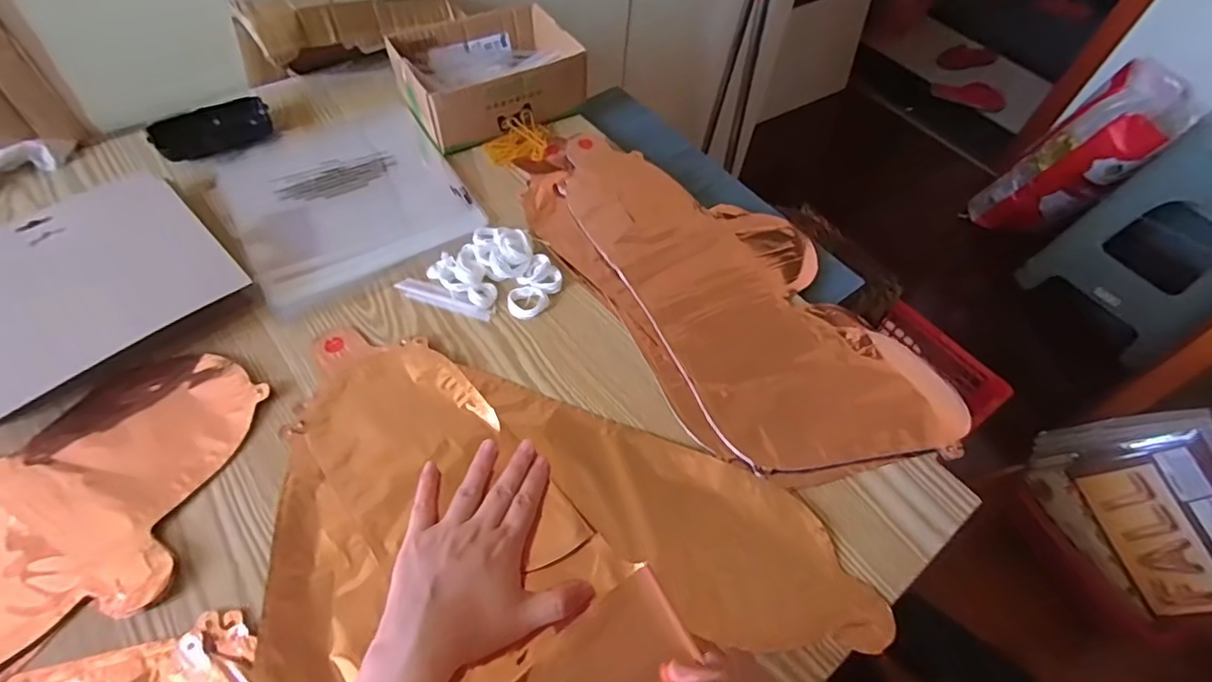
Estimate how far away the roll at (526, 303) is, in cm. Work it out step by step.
Opposite edges: (506, 302), (550, 302)
Actual span ≈ 3.9 cm
Apparent span = 550 − 506 = 44 px
Focal length ≈ 580 px
Depth = focal length × actual span / apparent span = 580 × 3.9 / 44 = 51.4 cm
